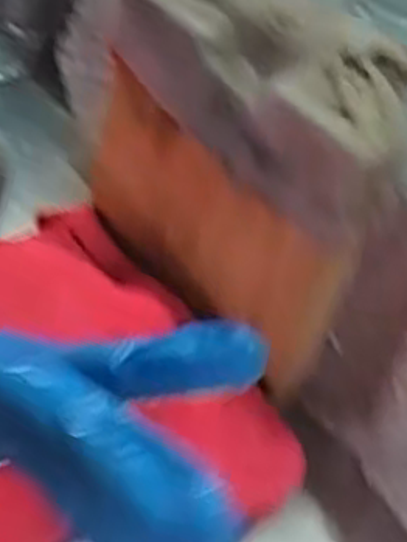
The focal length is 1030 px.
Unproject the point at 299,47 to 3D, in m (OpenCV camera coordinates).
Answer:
(0.033, -0.079, 0.383)

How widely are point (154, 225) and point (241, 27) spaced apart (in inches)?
3.90

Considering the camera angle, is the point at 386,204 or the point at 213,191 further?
the point at 213,191

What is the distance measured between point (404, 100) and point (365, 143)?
3.8 cm

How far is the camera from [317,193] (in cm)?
36.9

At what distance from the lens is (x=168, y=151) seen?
0.42 meters

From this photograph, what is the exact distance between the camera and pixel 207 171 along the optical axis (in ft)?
1.33

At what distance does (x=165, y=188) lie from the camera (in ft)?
1.43

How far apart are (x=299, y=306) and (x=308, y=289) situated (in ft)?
0.05

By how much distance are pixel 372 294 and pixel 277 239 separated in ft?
0.14

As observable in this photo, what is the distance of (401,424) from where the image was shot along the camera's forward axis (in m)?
0.38

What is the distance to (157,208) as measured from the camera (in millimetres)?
446

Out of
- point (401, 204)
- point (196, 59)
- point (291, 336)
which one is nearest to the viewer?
point (401, 204)

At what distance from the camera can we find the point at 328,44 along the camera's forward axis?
0.38m

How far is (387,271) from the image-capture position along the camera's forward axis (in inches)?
14.83

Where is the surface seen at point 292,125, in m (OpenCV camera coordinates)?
(0.030, -0.049, 0.362)

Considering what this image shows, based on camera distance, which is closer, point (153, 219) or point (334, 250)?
point (334, 250)

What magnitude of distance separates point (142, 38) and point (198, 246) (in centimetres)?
8.8

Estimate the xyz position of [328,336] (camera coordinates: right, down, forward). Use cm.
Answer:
(5.1, 2.7, 42.4)

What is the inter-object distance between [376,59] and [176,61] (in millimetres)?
75

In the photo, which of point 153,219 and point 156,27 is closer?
point 156,27

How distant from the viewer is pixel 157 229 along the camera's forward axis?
452mm

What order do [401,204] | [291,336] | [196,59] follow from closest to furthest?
[401,204]
[196,59]
[291,336]
